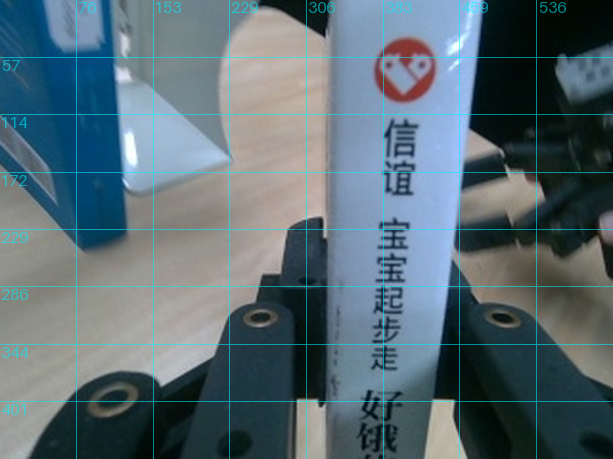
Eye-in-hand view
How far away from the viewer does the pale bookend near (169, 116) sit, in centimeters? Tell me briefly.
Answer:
It's about 35.0 centimetres away.
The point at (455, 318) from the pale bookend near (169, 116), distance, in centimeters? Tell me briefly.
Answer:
~32.7 centimetres
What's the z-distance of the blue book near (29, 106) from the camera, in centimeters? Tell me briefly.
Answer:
19.3 centimetres.
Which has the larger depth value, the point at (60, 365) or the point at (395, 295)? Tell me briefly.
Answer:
The point at (60, 365) is deeper.
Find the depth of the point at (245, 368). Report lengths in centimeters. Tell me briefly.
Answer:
It's 6.1 centimetres away.
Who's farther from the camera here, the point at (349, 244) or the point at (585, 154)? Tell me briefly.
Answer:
The point at (585, 154), it's more distant.
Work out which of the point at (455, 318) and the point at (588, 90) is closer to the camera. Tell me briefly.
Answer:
The point at (455, 318) is nearer.
